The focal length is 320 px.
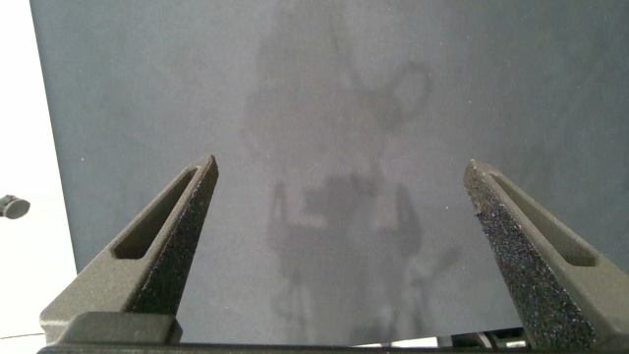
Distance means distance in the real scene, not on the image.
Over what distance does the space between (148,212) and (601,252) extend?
1.152ft

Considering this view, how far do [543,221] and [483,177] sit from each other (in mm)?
24

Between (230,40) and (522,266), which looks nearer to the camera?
(522,266)

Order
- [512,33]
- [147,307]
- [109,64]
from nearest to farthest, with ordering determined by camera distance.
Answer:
1. [147,307]
2. [512,33]
3. [109,64]

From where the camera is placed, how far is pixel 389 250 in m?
0.29

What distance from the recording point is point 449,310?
28.4cm

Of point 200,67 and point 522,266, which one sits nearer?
point 522,266

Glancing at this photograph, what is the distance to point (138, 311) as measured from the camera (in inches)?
2.68

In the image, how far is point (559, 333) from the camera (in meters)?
0.07

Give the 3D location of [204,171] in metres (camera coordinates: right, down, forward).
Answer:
(-0.038, -0.002, 0.111)

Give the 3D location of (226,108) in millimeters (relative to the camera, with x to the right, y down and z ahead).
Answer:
(-81, -63, 294)

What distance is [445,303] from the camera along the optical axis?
0.28m

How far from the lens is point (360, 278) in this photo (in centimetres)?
29.0

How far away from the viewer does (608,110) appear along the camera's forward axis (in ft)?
0.88

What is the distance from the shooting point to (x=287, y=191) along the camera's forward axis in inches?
11.53

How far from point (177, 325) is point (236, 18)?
0.951 feet

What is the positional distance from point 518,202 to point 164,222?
0.358 ft

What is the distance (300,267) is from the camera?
11.58 inches

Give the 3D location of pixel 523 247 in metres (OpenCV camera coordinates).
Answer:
(0.058, 0.020, 0.088)

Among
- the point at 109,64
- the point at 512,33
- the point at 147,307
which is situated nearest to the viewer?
the point at 147,307

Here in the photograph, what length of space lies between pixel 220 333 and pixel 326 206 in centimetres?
16.0

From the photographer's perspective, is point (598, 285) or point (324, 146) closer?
point (598, 285)

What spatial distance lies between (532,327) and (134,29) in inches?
14.19
